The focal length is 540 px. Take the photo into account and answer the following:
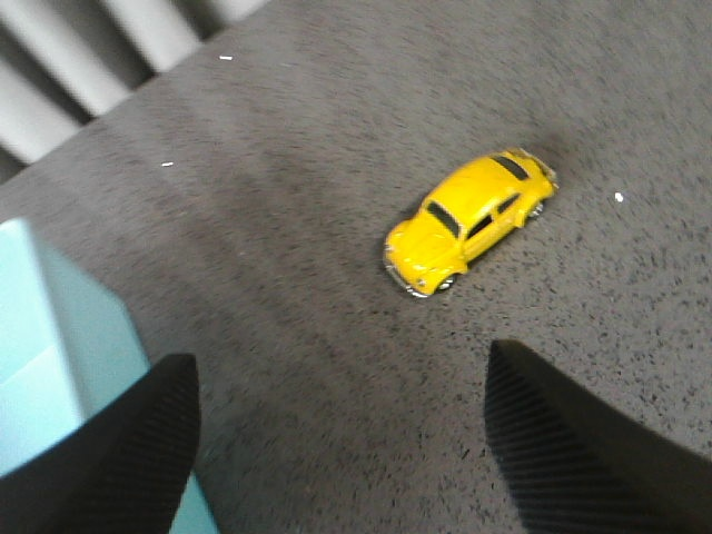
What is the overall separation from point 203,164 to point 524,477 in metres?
0.406

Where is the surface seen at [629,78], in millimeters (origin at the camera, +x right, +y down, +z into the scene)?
(180, -109, 365)

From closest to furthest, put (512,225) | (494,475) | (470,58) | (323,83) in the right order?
1. (494,475)
2. (512,225)
3. (470,58)
4. (323,83)

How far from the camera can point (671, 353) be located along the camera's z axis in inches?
11.03

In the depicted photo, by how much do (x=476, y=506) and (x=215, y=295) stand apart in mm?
217

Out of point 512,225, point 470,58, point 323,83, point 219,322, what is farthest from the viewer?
point 323,83

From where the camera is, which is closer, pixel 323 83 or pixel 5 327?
pixel 5 327

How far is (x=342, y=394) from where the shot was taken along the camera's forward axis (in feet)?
1.064

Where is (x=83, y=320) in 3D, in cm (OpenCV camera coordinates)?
(-16.0, 4.6, 32.2)

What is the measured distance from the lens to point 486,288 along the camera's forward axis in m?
0.328

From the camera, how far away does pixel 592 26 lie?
1.296 feet

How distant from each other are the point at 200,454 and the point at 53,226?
258 millimetres

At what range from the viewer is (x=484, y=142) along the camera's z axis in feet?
1.235

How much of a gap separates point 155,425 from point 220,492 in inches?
10.40

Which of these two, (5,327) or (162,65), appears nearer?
(5,327)

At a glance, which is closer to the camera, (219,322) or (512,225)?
(512,225)

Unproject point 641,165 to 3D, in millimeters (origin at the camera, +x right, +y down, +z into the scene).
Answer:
(172, -47, 333)

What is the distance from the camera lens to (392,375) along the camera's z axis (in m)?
0.320

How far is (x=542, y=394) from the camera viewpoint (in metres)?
0.088

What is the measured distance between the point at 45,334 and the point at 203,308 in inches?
4.76

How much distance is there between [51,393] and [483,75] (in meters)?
0.387

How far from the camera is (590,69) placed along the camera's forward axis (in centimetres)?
37.7

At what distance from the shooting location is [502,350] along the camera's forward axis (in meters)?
0.105
